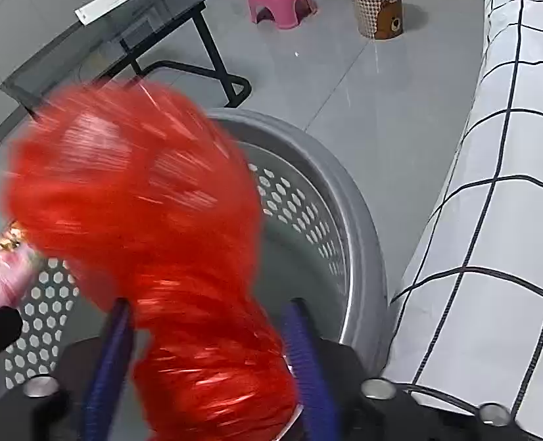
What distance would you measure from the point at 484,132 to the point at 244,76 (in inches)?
59.18

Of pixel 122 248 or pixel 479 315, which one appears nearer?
pixel 122 248

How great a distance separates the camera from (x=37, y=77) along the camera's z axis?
46.05 inches

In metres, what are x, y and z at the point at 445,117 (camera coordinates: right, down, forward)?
(0.562, -0.319, 1.176)

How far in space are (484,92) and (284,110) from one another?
1218mm

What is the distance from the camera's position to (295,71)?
4.934 feet

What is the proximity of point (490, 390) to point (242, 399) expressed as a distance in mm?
78

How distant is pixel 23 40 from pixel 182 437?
7.785ft

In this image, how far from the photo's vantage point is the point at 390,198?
41.65 inches

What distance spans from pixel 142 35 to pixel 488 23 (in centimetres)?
109.1

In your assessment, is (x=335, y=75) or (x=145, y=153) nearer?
(x=145, y=153)

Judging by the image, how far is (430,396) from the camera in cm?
11.2

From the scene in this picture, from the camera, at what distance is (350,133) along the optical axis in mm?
1239

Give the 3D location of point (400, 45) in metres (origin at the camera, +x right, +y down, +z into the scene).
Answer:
(0.537, -0.689, 1.454)

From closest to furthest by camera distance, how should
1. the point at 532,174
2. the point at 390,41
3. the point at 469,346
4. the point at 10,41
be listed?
1. the point at 469,346
2. the point at 532,174
3. the point at 390,41
4. the point at 10,41

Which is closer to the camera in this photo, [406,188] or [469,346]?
[469,346]

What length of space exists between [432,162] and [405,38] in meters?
0.691

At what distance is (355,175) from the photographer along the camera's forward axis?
113.3 cm

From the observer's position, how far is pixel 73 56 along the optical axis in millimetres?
1174

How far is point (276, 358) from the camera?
0.111 m

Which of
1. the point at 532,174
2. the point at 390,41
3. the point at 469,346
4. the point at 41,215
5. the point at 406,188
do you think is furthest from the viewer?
the point at 390,41

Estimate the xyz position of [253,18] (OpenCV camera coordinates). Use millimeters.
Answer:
(-62, -1003, 1833)

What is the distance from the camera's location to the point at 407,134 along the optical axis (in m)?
1.176
